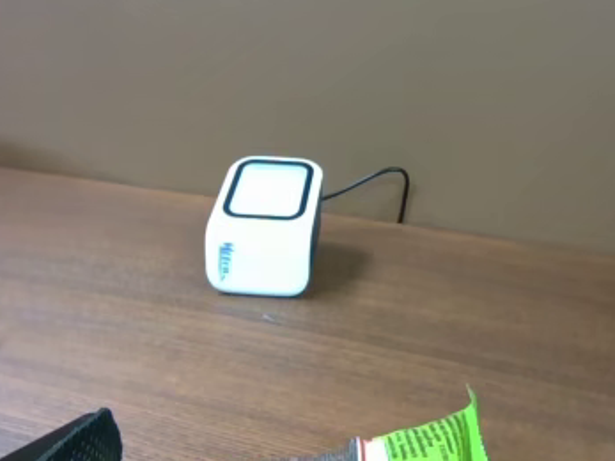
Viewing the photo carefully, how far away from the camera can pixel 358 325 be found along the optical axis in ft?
1.51

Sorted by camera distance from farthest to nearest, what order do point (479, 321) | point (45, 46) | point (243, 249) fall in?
point (45, 46), point (243, 249), point (479, 321)

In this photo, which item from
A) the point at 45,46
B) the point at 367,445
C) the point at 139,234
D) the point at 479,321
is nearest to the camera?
the point at 367,445

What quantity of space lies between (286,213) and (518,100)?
0.26 m

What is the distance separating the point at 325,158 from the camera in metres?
0.65

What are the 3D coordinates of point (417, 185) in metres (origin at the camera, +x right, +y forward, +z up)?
(0.122, 0.623, 0.050)

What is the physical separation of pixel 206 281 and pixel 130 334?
0.300ft

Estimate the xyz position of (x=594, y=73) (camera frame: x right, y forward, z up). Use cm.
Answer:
(27.1, 50.8, 14.9)

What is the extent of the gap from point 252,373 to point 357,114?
1.035 ft

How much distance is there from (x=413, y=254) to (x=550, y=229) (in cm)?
15.5

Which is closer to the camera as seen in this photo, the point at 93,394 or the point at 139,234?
the point at 93,394

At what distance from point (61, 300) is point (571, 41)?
504 millimetres

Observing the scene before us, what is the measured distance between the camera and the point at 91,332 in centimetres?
46.5

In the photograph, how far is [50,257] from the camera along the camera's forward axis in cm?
58.2

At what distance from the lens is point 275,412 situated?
1.234ft

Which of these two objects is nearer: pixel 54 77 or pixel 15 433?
pixel 15 433

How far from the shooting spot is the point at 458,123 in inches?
22.77

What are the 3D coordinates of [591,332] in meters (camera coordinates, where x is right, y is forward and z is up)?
(0.232, 0.440, -0.084)

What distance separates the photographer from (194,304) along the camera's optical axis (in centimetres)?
50.0

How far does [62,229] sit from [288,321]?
11.83 inches

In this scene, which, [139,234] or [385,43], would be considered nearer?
[385,43]

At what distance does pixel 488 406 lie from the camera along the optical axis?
1.207 feet

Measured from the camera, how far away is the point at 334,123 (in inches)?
24.81
